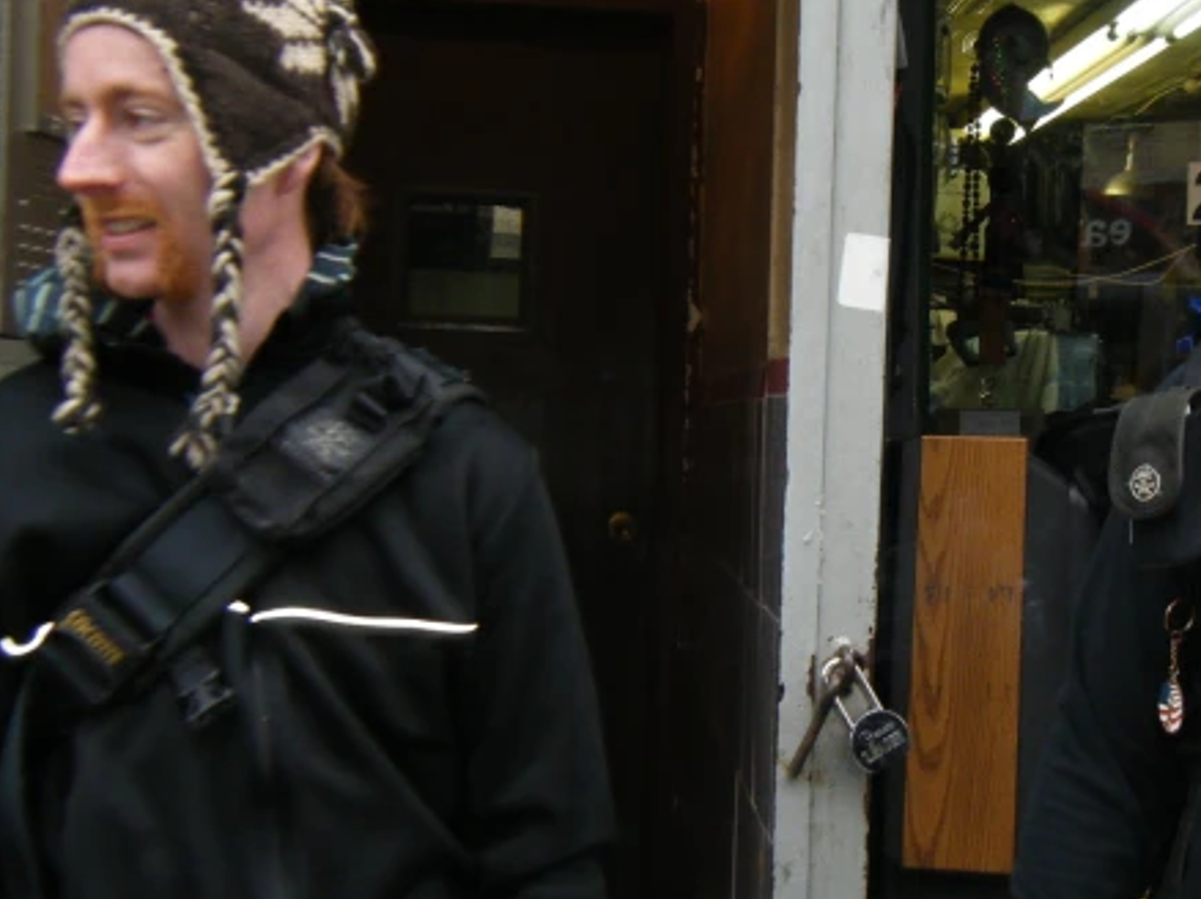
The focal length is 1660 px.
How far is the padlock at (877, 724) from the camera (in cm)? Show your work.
Edges: (845, 674), (905, 752)
Physical span ≈ 15.9 cm
Span in the image = √((905 - 845)² + (752 - 674)²) = 98 px
Depth = focal length · physical span / span in the image = 1660 · 15.9 / 98 = 269.3 cm
